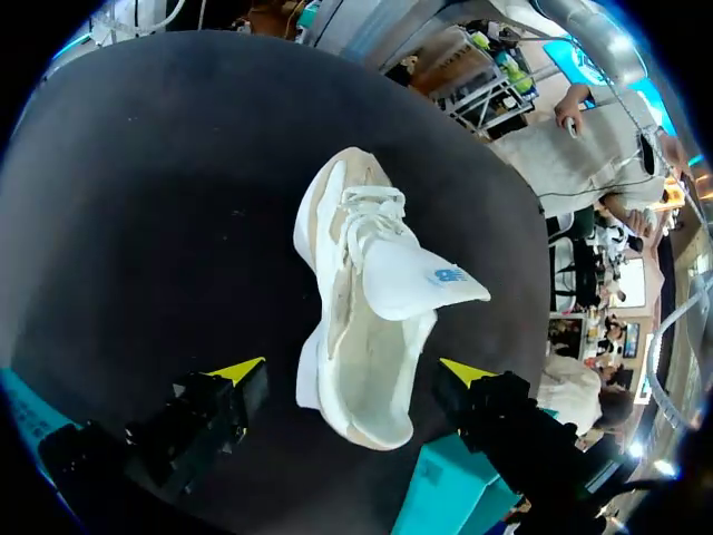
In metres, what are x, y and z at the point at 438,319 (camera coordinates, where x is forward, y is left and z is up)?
(0.325, -0.123, -0.067)

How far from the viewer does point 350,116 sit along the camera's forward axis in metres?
0.29

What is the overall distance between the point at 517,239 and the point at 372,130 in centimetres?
43.7

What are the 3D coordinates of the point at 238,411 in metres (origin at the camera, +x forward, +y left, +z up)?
(0.071, 0.044, -0.053)

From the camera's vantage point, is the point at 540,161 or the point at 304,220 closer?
the point at 304,220

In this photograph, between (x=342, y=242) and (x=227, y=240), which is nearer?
(x=342, y=242)

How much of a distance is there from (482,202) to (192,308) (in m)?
0.51

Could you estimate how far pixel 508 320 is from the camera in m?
0.43

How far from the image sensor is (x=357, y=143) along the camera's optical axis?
0.29m

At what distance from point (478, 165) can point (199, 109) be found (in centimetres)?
52.2

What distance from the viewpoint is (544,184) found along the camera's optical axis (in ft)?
1.90

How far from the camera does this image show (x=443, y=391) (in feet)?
0.28

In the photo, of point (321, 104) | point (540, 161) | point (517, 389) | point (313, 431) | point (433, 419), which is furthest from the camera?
point (540, 161)

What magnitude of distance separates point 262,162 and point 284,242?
0.10 meters

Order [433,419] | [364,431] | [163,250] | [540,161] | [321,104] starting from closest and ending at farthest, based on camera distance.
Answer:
[364,431] → [163,250] → [321,104] → [433,419] → [540,161]

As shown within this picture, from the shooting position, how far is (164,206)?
0.18 m

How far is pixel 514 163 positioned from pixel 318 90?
740 mm

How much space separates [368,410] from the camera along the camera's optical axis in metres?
0.17

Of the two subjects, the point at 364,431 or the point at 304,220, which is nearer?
the point at 364,431

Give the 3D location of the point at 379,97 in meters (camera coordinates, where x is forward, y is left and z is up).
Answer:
(0.316, -0.043, 0.297)

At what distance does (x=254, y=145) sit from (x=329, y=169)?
102 mm

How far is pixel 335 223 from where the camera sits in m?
0.18

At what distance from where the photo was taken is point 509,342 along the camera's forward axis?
1.408ft
